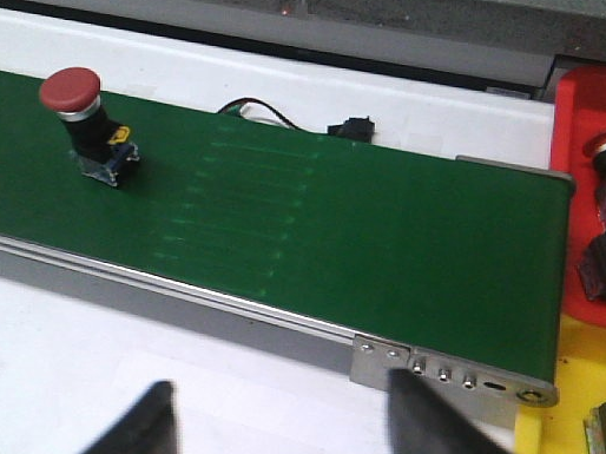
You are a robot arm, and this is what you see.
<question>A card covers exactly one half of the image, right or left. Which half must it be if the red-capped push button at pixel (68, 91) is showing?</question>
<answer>Right.</answer>
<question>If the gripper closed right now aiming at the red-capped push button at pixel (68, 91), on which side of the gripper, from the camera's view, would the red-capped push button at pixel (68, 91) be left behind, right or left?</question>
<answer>Left.</answer>
